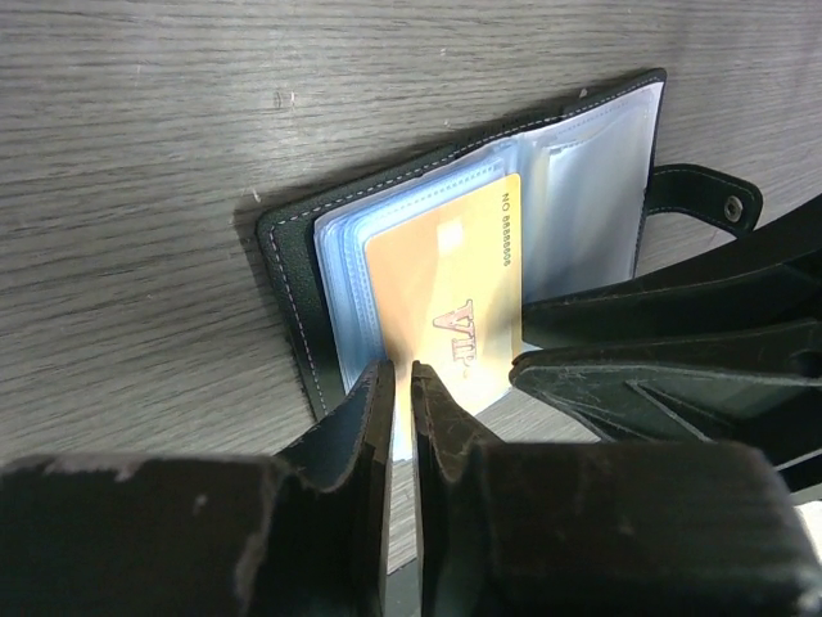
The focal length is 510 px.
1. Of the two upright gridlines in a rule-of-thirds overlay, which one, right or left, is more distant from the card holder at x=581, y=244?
left
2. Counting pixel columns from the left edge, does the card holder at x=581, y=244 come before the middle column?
no
